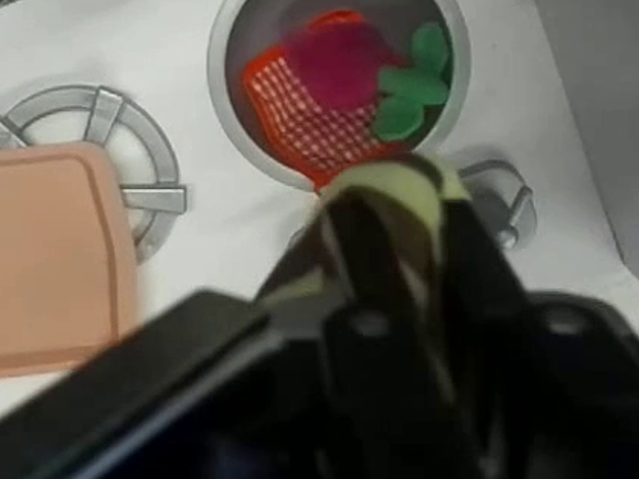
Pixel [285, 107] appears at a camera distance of 72cm.
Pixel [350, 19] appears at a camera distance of 71cm.
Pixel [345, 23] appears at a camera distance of 71cm.
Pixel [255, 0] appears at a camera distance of 69cm.
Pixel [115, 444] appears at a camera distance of 10cm.
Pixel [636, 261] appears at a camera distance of 69cm.
